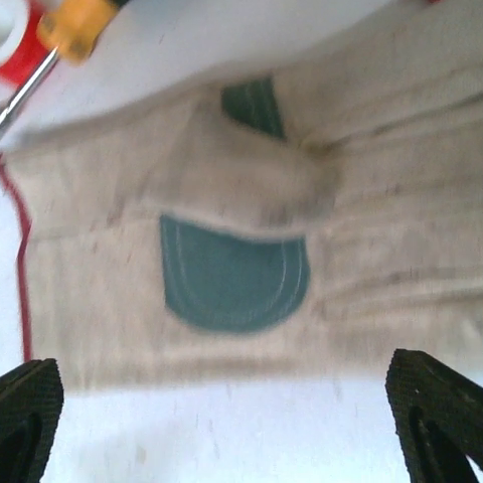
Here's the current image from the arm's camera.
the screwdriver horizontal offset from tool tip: Left: 3.0 inches
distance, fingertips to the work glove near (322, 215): 3.3 inches
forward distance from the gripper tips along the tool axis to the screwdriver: 5.8 inches
